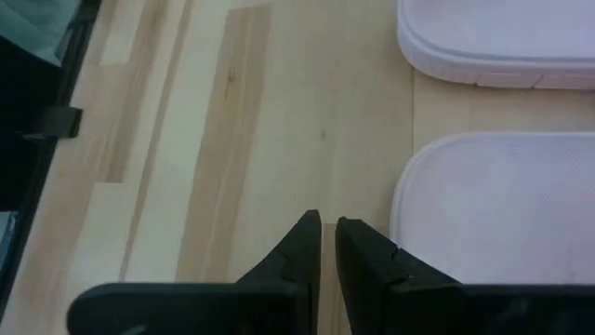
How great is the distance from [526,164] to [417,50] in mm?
74

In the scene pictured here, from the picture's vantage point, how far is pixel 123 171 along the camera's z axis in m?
0.213

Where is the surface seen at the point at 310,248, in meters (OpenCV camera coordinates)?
(0.003, 0.019, 0.074)

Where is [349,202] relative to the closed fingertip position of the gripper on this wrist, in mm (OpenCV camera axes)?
(17, -1, 51)

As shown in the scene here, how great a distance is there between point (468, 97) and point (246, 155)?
128 mm

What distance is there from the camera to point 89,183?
0.220 metres

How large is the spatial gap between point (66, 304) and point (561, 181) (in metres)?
0.281

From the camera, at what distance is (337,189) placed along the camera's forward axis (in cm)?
16.4

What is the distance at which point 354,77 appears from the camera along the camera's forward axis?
0.586 ft

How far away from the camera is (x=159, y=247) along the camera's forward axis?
0.188 metres

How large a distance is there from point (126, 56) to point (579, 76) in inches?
11.64

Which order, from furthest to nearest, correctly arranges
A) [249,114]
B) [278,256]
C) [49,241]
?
[49,241]
[249,114]
[278,256]

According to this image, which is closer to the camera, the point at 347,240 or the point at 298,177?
the point at 347,240

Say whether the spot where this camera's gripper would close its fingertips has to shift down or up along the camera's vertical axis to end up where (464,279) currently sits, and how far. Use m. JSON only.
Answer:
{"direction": "down", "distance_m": 0.024}

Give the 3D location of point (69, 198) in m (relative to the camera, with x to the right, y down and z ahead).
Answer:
(-0.171, 0.022, 0.222)

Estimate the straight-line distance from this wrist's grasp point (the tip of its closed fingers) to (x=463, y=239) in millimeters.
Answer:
56

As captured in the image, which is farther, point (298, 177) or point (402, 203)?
point (298, 177)

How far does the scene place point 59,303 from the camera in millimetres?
199

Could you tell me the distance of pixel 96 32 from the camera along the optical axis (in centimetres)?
26.7

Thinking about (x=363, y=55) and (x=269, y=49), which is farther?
(x=269, y=49)

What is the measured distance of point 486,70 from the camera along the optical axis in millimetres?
146

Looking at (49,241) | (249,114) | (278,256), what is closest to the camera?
(278,256)

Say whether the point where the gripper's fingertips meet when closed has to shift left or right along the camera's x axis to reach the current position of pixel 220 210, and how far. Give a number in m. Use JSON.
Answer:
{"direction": "left", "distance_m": 0.057}

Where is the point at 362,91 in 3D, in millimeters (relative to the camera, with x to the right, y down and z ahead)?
(37, -45, 175)

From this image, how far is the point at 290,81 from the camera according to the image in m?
0.192

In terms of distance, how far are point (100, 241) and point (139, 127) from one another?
0.273 feet

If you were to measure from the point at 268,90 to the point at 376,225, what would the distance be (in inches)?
4.24
